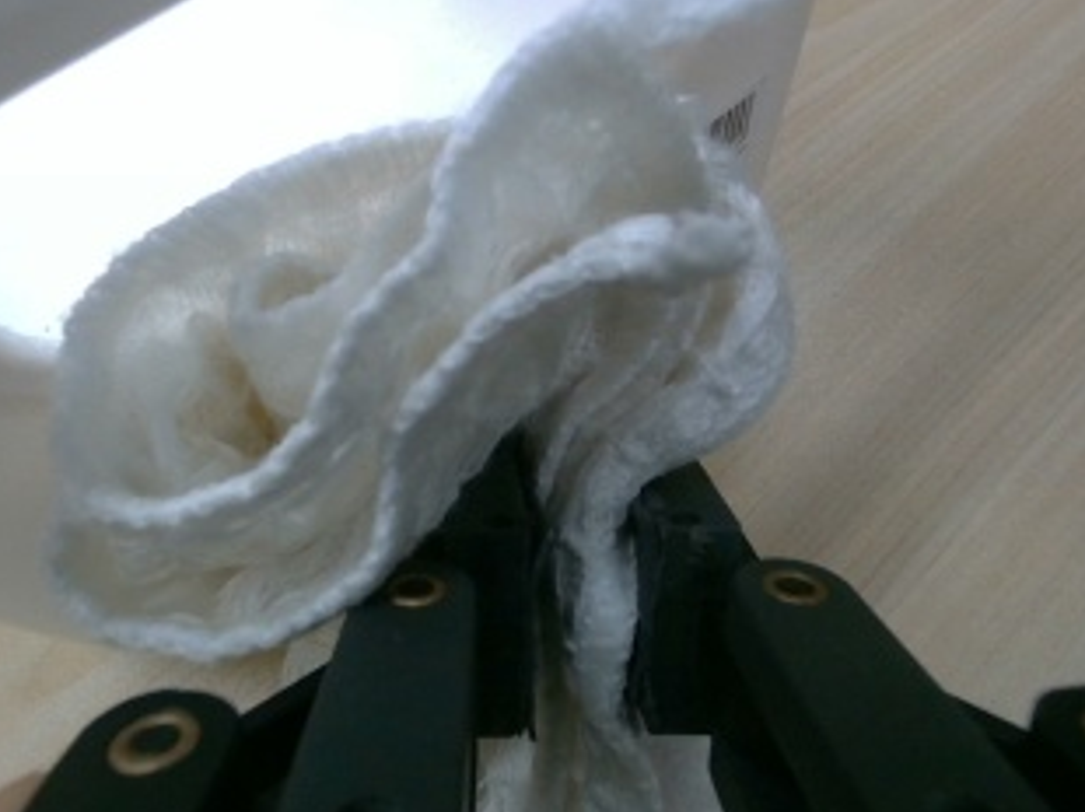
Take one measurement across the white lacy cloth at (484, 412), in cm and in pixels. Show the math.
Physical span ≈ 7.8 cm
Endpoints: (65, 351), (716, 447)
Apparent span = √((716 − 65)² + (447 − 351)²) = 658 px
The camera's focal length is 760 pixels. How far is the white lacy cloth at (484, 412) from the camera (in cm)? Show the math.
Depth = focal length × physical span / apparent span = 760 × 7.8 / 658 = 9.0 cm
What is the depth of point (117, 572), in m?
0.093
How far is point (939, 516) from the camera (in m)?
0.141
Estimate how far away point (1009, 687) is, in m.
0.126
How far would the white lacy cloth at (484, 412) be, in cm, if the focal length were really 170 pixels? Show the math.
Depth = focal length × physical span / apparent span = 170 × 7.8 / 658 = 2.0 cm
